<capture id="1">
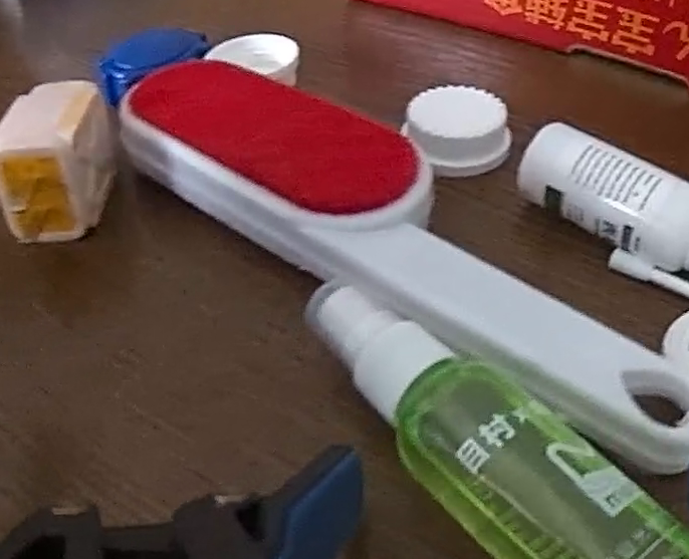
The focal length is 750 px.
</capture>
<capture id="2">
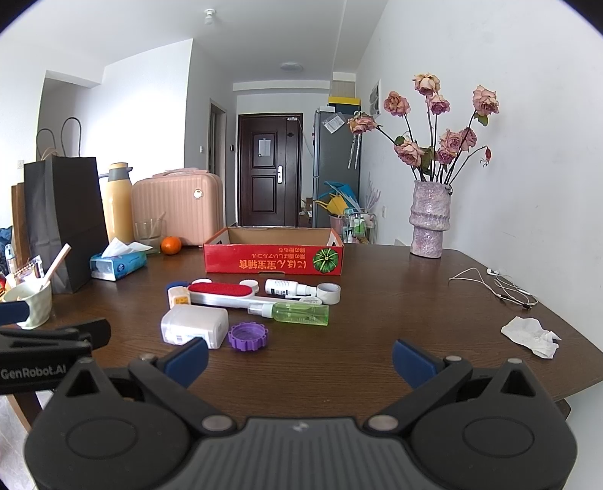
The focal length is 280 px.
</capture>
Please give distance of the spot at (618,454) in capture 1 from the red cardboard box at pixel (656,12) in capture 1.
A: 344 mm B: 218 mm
B
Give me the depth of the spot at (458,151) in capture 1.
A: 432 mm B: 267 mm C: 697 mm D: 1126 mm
B
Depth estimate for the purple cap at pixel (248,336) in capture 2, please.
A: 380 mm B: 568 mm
A
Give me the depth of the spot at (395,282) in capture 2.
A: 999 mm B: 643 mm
B
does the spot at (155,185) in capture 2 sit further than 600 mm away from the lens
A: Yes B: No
A
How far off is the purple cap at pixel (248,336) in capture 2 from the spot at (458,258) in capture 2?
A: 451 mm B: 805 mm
B
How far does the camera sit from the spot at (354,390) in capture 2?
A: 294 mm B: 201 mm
A
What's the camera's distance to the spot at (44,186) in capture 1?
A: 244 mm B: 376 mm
A
